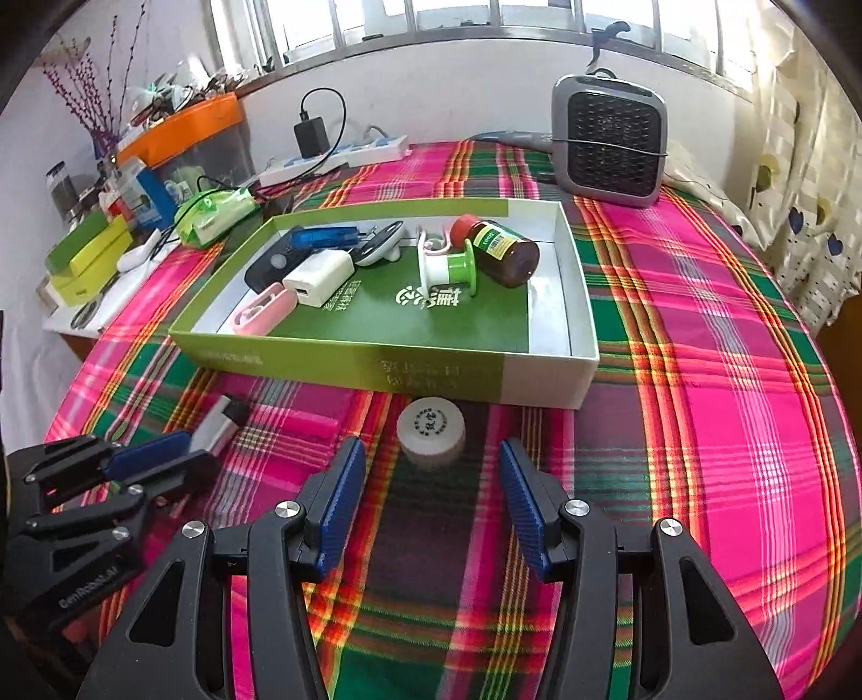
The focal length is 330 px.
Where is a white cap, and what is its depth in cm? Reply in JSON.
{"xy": [429, 424], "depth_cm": 12.5}
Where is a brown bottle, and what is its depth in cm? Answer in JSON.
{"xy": [507, 256], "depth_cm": 17.3}
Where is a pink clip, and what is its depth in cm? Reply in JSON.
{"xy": [273, 305], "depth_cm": 19.0}
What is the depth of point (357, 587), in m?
0.101
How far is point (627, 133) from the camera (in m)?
0.205
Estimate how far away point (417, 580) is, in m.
0.102
